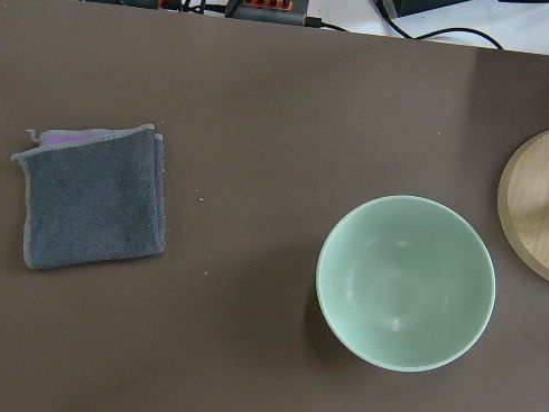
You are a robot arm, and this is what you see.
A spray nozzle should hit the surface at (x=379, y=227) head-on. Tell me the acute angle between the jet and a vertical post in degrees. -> 54°
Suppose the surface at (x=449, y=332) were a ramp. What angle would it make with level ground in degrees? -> 58°
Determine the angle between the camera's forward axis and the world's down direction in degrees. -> 17°
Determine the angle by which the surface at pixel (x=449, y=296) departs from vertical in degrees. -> 42°
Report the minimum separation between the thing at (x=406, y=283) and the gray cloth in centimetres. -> 14.1 cm
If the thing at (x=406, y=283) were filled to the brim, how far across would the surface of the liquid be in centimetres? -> 12.3 cm
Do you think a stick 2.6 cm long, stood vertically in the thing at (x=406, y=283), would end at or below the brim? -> yes
